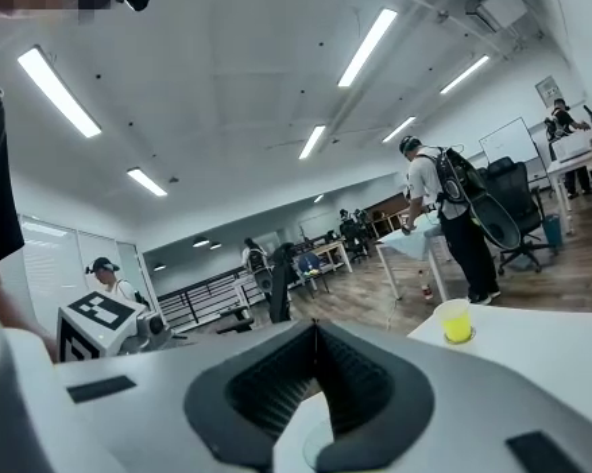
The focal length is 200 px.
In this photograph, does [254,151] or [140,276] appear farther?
[254,151]

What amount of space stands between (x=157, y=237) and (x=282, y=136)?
3704 mm

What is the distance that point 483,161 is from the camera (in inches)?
130.57

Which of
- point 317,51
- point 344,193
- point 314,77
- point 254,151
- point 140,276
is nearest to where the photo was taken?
point 317,51

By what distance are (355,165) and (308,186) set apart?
1529 millimetres

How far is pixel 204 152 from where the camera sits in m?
4.035

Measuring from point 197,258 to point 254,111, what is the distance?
421.0 cm

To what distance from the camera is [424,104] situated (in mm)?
3979

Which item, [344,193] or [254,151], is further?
[344,193]

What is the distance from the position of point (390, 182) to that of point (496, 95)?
11.469 feet

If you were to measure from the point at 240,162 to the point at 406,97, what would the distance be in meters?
4.331

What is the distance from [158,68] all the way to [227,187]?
297.5cm

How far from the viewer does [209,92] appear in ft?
8.401

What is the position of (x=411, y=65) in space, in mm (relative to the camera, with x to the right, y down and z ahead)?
(2124, -3216, 2686)

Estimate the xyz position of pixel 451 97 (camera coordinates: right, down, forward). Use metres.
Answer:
(3.743, -3.365, 3.459)

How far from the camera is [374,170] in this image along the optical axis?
5319 millimetres

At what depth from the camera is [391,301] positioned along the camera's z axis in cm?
225.2

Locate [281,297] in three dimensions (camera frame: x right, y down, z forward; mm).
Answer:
(-106, 423, 1415)

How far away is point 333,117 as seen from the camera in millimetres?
4024

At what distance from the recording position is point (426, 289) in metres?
1.835

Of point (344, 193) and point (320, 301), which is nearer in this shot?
point (320, 301)

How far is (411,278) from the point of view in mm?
2600

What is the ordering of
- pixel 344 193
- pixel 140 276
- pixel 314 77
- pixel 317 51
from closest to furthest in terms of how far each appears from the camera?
pixel 317 51 < pixel 314 77 < pixel 140 276 < pixel 344 193
